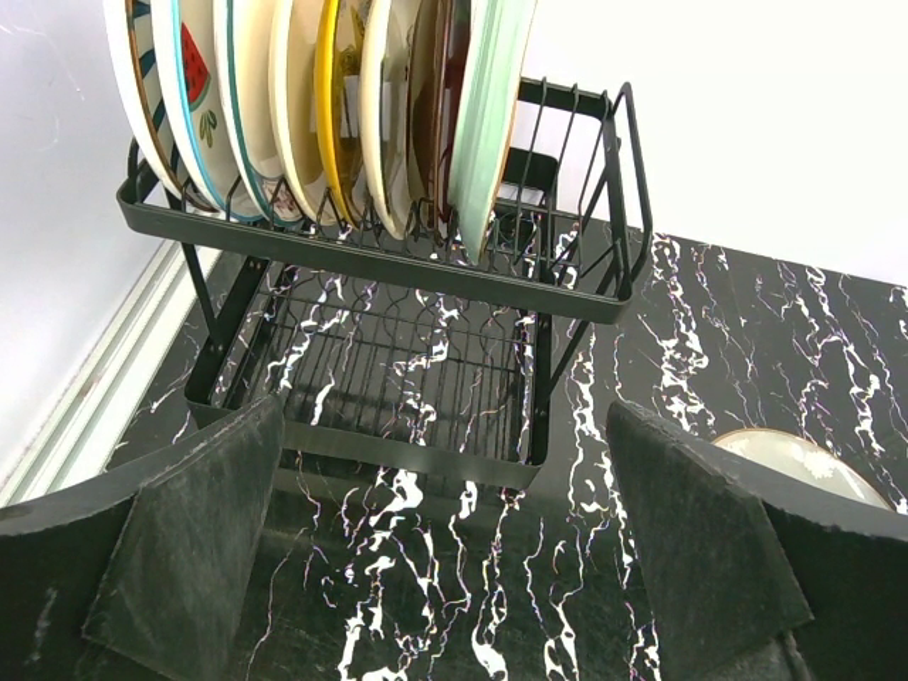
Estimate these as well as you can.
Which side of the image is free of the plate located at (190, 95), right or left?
right

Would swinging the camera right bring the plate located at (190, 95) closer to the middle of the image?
no

